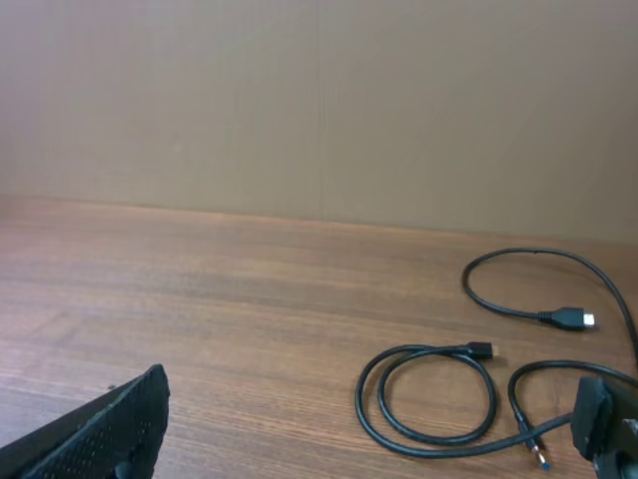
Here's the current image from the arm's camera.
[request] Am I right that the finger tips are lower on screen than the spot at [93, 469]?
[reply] No.
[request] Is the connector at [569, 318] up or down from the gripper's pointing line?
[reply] Down.
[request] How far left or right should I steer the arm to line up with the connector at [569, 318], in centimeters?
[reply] Right 18.3 cm.
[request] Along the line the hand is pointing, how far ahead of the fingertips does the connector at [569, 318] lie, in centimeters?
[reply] 27.4 cm.
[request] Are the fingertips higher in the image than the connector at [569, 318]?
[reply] No.
